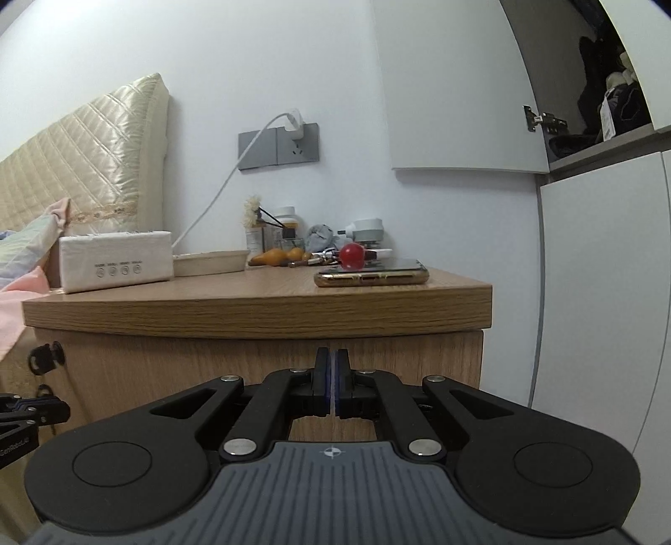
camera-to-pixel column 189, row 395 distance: 7.8 cm
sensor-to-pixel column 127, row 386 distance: 19.1 cm
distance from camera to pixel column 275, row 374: 9.8 cm
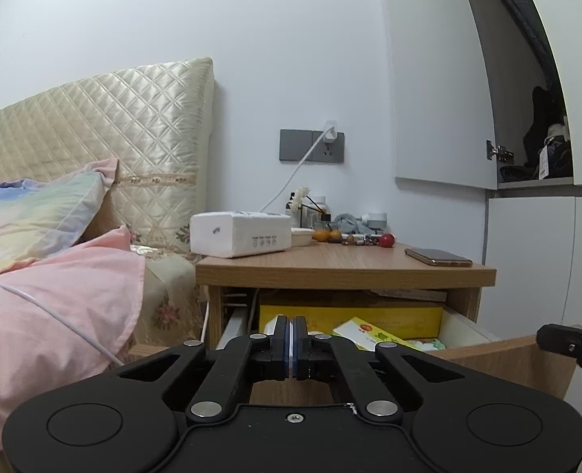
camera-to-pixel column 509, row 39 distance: 68.8 cm
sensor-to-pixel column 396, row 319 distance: 38.4 cm
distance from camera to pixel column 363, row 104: 75.2 cm
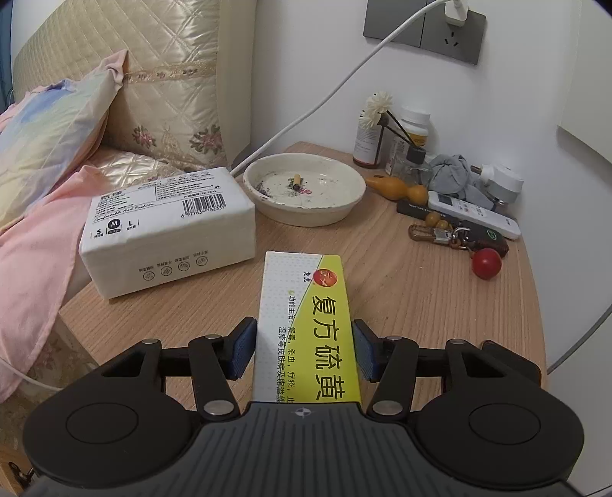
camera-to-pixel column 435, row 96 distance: 33.2 cm
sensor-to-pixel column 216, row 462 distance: 3.9 cm
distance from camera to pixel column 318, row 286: 15.0 cm
